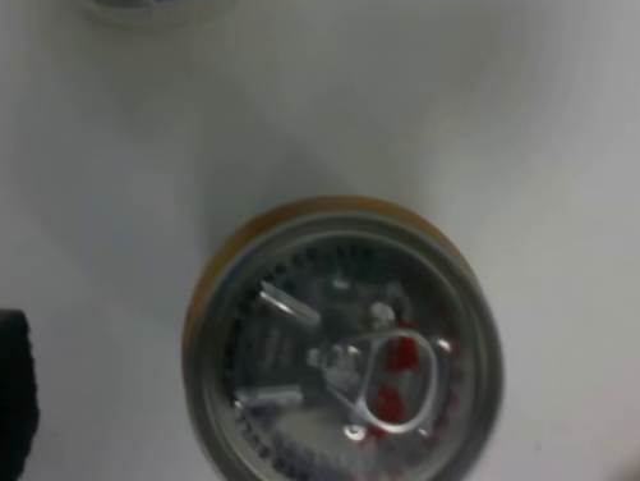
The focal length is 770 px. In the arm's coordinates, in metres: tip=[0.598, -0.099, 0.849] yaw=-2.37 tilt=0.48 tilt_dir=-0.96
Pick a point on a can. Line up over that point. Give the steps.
Can: pixel (344, 358)
Spot straight below the gripper: (347, 353)
Error right in the image ≈ -0.001 m
Error up in the image ≈ -0.001 m
Image right, in the arm's axes = (cos(yaw), sin(yaw)) = (cos(-2.37), sin(-2.37)) = (-0.717, -0.697)
Image up, in the arm's axes = (-sin(yaw), cos(yaw)) = (0.697, -0.717)
Move = error right × image right + error up × image up = -0.001 × (-0.717, -0.697) + (-0.001) × (0.697, -0.717) = (0.000, 0.001) m
Goal = tip + move = (0.598, -0.099) + (0.000, 0.001) = (0.598, -0.098) m
Length of the move = √(0.000² + 0.001²) = 0.001 m
Already lined up (within 0.02 m)? 0.001 < 0.02, so yes
